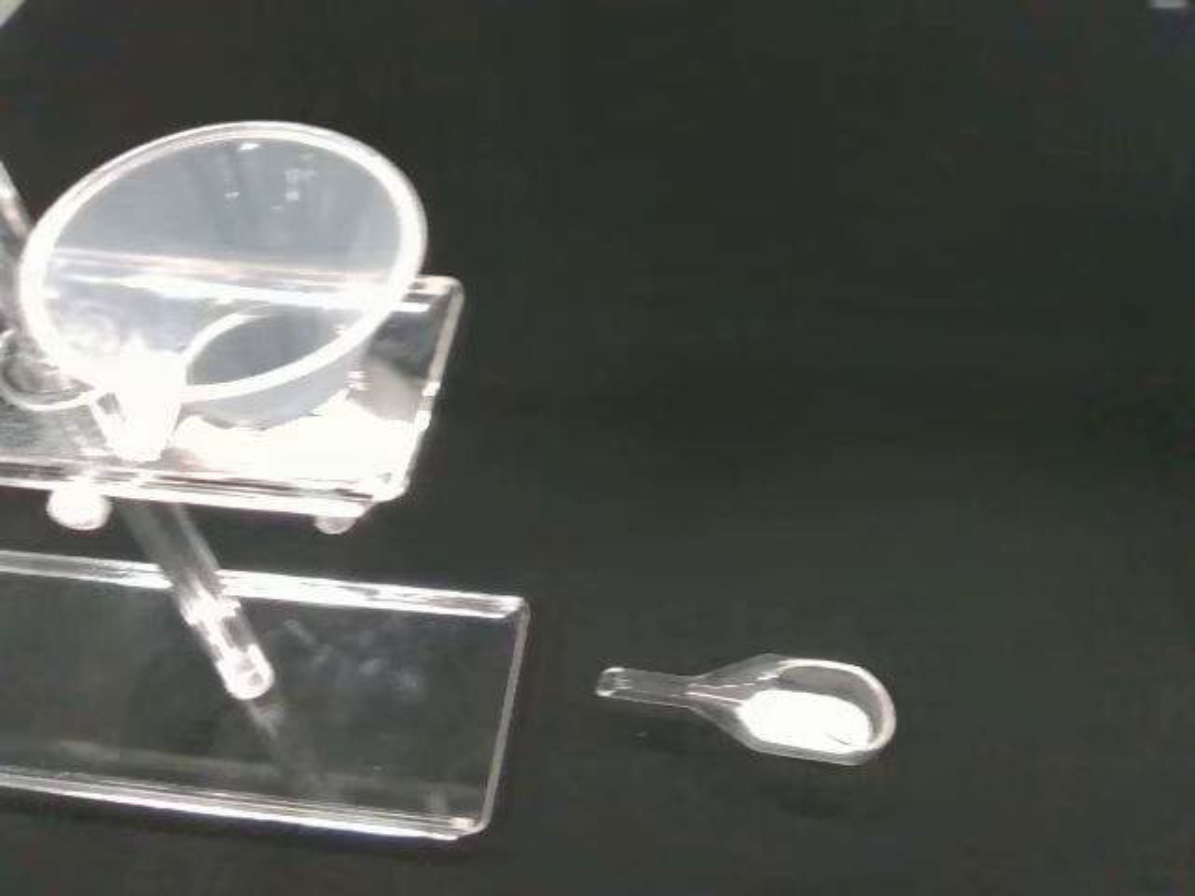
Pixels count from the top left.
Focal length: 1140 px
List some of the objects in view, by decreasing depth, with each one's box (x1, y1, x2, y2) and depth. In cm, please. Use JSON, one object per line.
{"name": "clear scoop", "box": [596, 655, 896, 765], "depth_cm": 41.7}
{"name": "clear plastic cup", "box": [19, 123, 426, 455], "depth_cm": 31.1}

